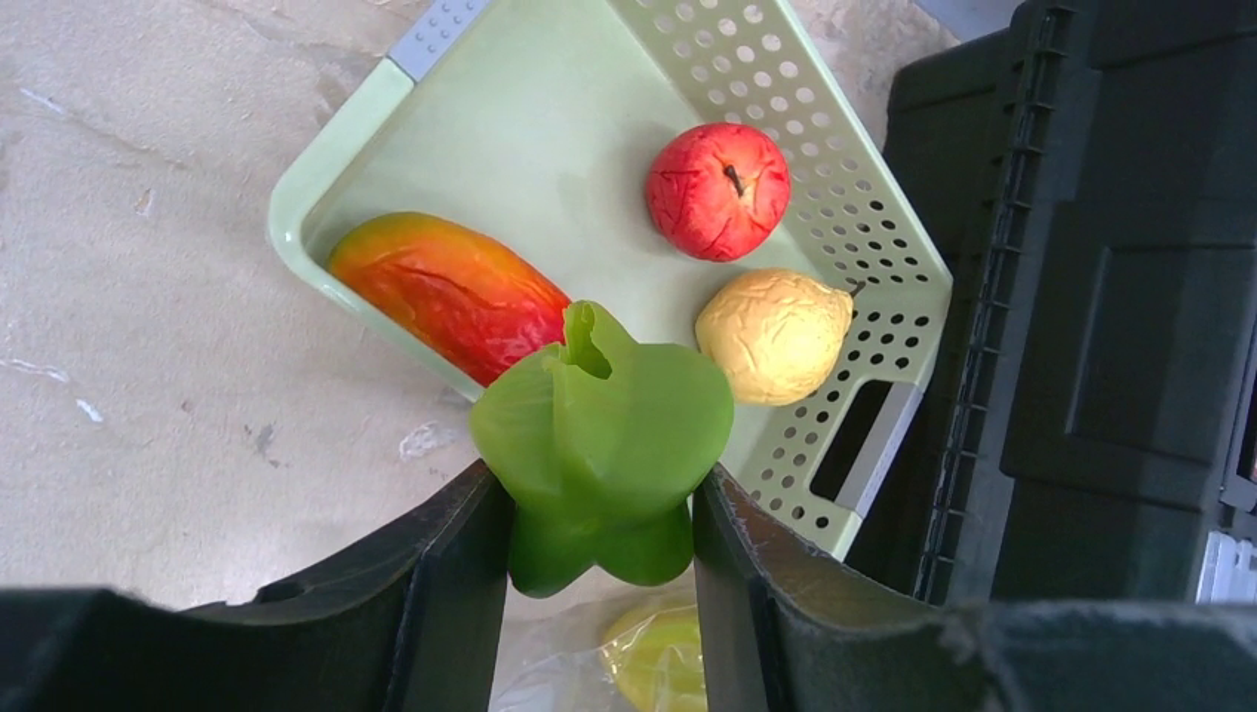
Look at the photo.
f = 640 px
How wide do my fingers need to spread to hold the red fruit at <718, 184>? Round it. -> About 7 cm
